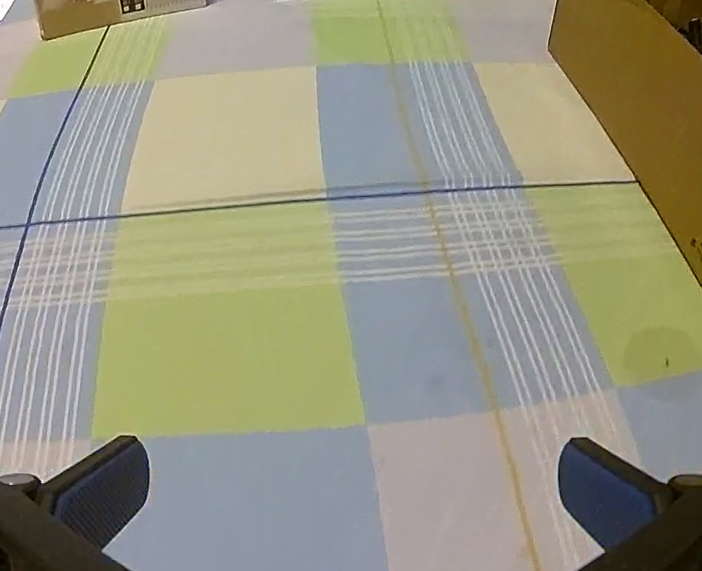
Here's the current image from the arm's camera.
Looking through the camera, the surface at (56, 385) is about 33.2 centimeters away.
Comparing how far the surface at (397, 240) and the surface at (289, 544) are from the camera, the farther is the surface at (397, 240).
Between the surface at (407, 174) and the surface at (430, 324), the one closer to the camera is the surface at (430, 324).
